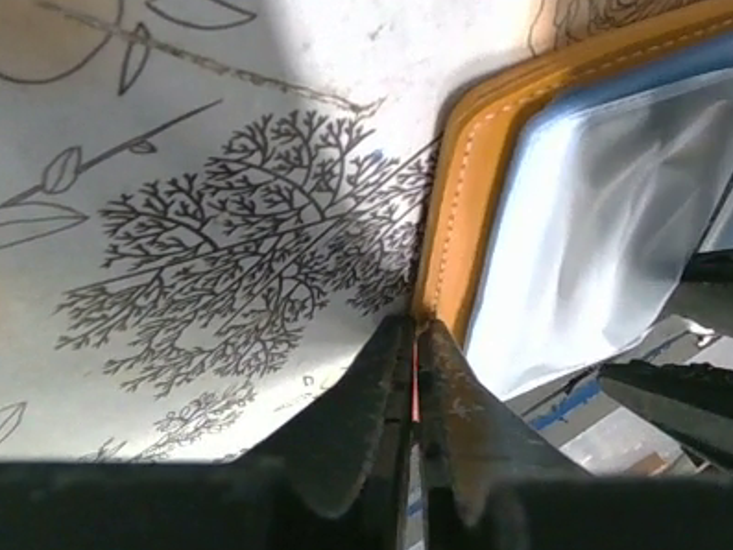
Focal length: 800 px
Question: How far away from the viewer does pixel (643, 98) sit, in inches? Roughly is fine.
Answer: approximately 4 in

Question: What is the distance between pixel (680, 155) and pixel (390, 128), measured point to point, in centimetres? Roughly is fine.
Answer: approximately 6 cm

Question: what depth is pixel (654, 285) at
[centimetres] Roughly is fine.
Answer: approximately 16 cm

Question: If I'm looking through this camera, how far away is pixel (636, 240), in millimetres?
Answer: approximately 145 mm

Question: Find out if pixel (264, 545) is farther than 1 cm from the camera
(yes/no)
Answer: yes

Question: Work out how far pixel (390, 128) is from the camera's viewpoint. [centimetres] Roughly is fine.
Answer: approximately 10 cm

